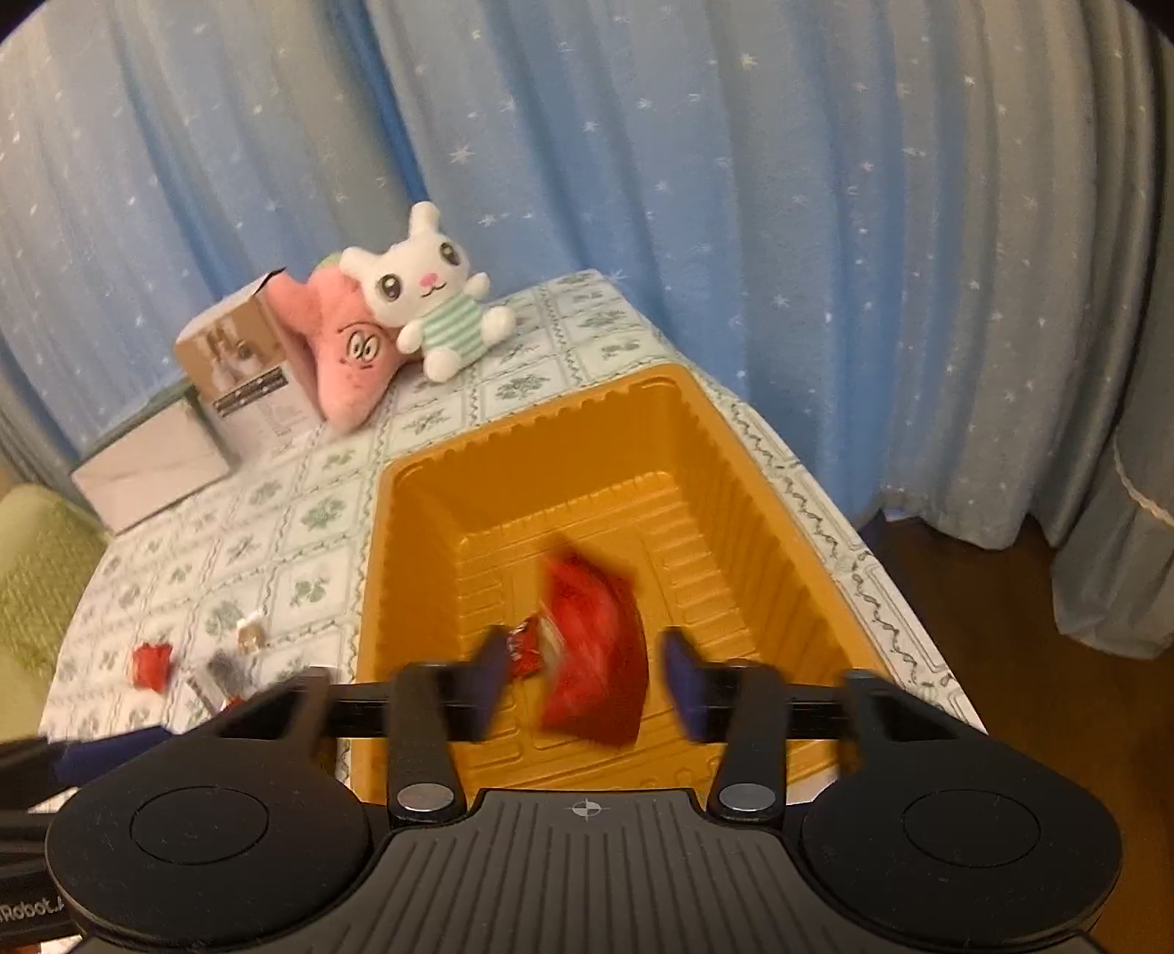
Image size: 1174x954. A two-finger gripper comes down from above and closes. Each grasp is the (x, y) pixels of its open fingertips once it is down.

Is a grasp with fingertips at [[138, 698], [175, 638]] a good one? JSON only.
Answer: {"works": true}

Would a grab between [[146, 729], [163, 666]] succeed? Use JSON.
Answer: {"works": false, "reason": "finger_hits_object"}

